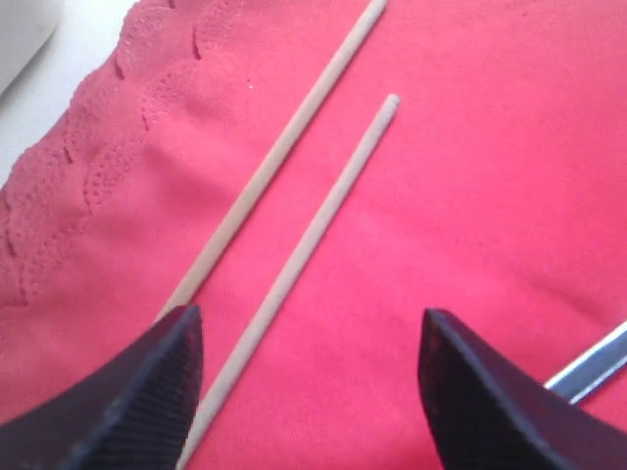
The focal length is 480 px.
(1) How far is the surface at (120, 31) from me, looking through this camera, in m? Roughly is fine. Digits only.
Solution: 0.21
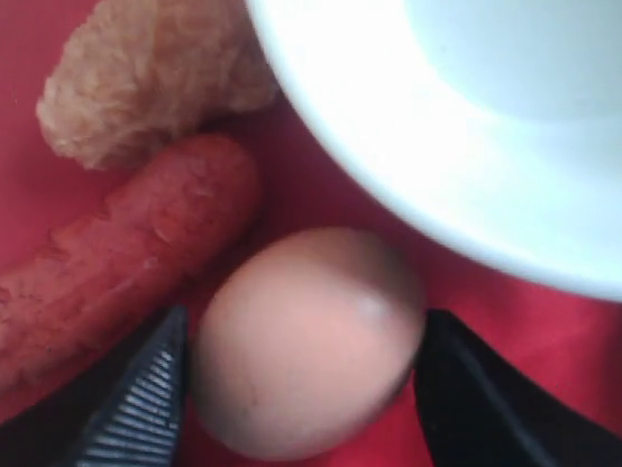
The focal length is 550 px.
(2) How far is the surface at (457, 168) from me, looking through this camera, in m? Roughly is fine. Digits only.
Solution: 0.10
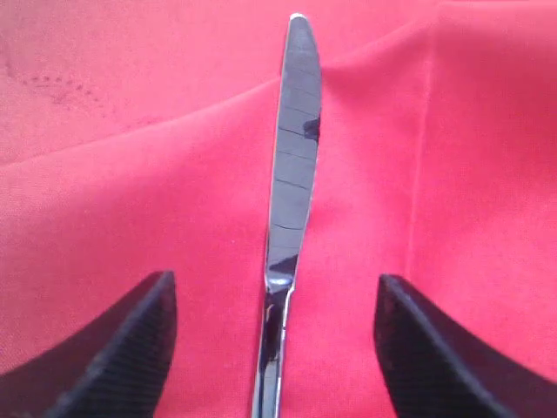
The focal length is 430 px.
(3) How far is the surface at (268, 107) from me, looking through this camera, in m? Roughly is fine. Digits only.
Solution: 0.17
